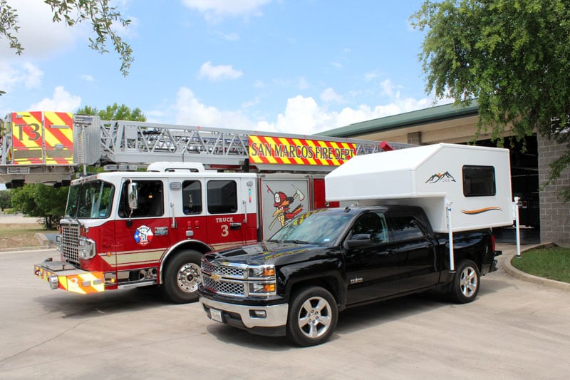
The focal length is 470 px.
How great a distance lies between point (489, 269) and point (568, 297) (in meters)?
1.37

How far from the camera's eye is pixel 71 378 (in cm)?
511

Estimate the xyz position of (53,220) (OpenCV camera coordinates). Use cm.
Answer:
(-1735, 229, 3544)

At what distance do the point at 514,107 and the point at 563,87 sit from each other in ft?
3.54

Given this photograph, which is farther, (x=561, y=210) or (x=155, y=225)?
(x=561, y=210)

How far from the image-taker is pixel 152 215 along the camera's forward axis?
860 centimetres

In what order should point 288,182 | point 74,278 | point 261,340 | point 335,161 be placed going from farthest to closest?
point 335,161
point 288,182
point 74,278
point 261,340

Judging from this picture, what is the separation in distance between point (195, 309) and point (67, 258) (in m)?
2.74

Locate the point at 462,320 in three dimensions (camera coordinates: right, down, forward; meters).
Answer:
(2.67, 1.96, 7.11)

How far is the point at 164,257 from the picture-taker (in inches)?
338

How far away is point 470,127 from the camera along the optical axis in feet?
63.8

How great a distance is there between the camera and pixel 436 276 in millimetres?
7703

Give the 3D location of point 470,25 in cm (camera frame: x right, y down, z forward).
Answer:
(458, -406, 1169)

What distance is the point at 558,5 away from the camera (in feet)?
32.5

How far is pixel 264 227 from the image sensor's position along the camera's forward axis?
10.3 m

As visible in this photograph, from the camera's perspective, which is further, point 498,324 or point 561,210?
point 561,210

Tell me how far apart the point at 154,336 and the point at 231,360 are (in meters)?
1.68

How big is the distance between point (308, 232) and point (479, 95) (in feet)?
21.9

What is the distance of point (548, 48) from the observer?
10.5 metres

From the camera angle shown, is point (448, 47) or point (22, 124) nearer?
point (22, 124)

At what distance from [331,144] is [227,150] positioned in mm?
3499

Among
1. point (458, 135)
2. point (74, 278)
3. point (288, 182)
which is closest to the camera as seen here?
point (74, 278)

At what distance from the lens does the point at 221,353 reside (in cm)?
580
